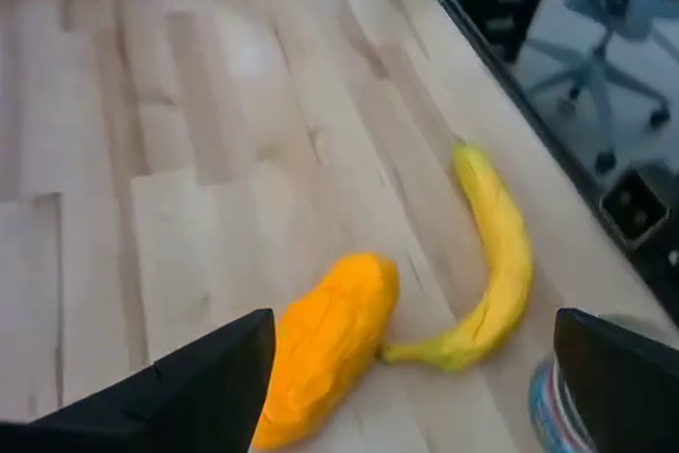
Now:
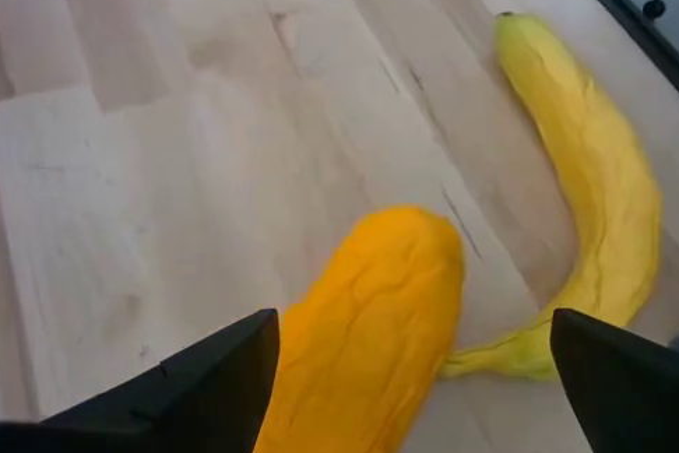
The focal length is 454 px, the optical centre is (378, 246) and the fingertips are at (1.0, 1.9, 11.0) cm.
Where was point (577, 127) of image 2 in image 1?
[490, 216]
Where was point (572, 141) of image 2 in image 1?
[488, 224]
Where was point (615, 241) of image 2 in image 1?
[499, 286]
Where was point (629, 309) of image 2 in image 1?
[500, 326]
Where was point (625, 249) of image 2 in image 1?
[504, 291]
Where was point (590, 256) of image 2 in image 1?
[485, 293]
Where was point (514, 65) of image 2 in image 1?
[462, 175]
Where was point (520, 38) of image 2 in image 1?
[465, 159]
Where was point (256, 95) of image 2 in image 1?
[293, 181]
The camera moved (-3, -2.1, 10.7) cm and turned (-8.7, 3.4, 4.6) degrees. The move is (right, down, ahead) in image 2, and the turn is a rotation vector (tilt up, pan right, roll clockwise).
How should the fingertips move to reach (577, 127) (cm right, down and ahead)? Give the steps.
In image 1: (490, 216)
Lens distortion: small
Corrected for the turn = (490, 216) rotated by (8.7, -3.4, -4.6) degrees = (458, 138)
Shift in x = 458 - 577 = -119 px
Pixels from centre = 458 - 378 = 80 px
Depth = (focal length * move right - pixels from centre * move ahead) / shift = (454 * (-3) - 80 * 10.7) / (-119) = (-1362 - 856) / (-119) = -2218 / (-119) = 18.6 cm
Right of the camera = (x - centre x) * depth / focal length = (577 - 378) * 18.6 / 454 = 8.2 cm
Down from the camera = (y - centre y) * depth / focal length = (127 - 246) * 18.6 / 454 = -4.9 cm
Offset = (right, down, depth) - fingertips = (8.2, -4.9, 18.6) - (1.0, 1.9, 11.0) = (7.2, -6.8, 7.6) cm
Is that point where the fingertips would close? no
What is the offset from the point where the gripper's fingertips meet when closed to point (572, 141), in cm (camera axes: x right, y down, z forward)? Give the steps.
In image 1: (488, 224)
Lens distortion: small
Corrected for the turn = (488, 224) rotated by (8.7, -3.4, -4.6) degrees = (457, 147)
Shift in x = 457 - 572 = -115 px
Pixels from centre = 457 - 378 = 79 px
Depth = (focal length * move right - pixels from centre * move ahead) / shift = (454 * (-3) - 79 * 10.7) / (-115) = (-1362 - 845.3) / (-115) = -2207.3 / (-115) = 19.2 cm
Right of the camera = (x - centre x) * depth / focal length = (572 - 378) * 19.2 / 454 = 8.2 cm
Down from the camera = (y - centre y) * depth / focal length = (141 - 246) * 19.2 / 454 = -4.4 cm
Offset = (right, down, depth) - fingertips = (8.2, -4.4, 19.2) - (1.0, 1.9, 11.0) = (7.2, -6.3, 8.2) cm
Is that point where the fingertips would close? no
